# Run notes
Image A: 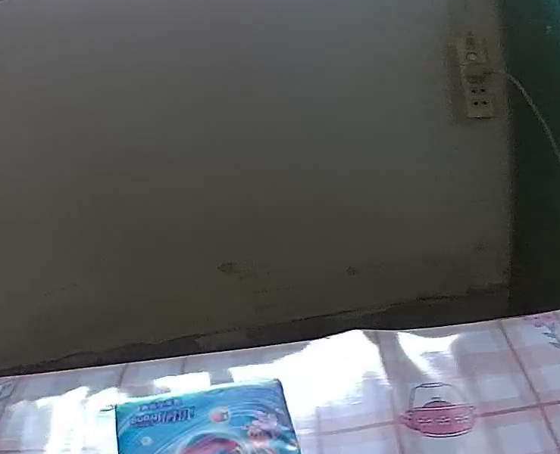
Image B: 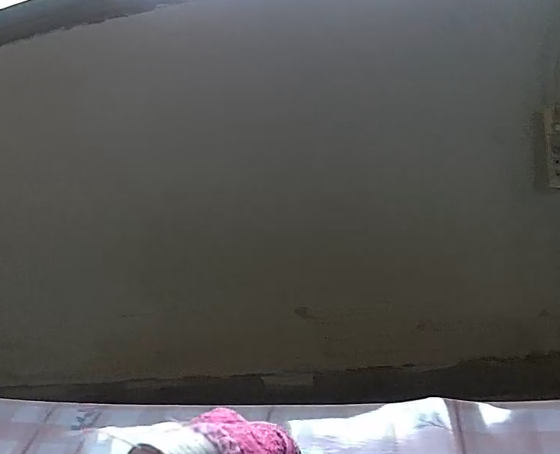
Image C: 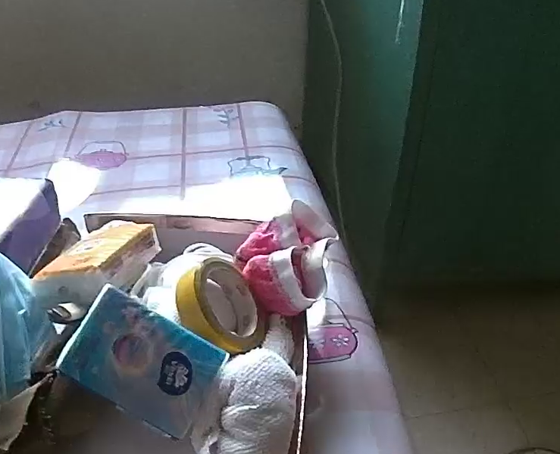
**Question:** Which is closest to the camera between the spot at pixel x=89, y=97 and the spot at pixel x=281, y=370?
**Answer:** The spot at pixel x=281, y=370.

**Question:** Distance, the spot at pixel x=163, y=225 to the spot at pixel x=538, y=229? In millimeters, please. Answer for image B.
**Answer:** 779 millimetres.

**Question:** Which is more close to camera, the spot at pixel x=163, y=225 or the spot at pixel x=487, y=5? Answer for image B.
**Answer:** The spot at pixel x=487, y=5.

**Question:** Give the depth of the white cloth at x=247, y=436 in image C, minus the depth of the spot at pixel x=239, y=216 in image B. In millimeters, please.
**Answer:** -862 millimetres.

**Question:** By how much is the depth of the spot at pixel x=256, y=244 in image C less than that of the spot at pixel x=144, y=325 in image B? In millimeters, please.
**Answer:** 843 millimetres.

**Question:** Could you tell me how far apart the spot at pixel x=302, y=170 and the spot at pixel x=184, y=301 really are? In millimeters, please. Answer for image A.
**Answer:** 374 millimetres.

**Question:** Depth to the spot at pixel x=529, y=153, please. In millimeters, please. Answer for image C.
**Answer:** 848 millimetres.

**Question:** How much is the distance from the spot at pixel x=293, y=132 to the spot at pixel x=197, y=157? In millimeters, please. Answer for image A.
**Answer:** 187 millimetres.

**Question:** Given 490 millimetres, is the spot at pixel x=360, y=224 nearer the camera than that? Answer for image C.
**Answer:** Nope.

